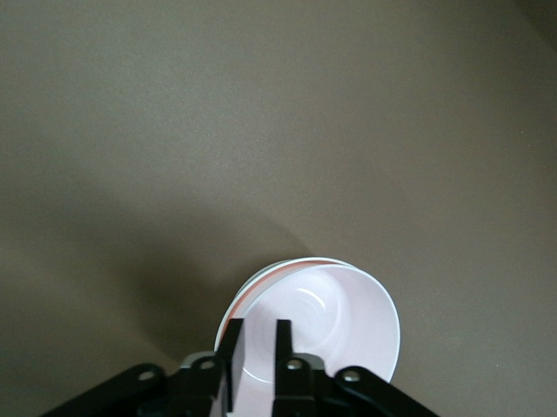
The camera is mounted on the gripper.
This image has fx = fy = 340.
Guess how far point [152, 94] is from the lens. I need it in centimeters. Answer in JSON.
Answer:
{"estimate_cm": 21.8}
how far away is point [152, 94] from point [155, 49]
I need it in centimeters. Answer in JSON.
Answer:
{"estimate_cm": 2.9}
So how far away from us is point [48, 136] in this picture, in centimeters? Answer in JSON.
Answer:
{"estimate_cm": 20.6}
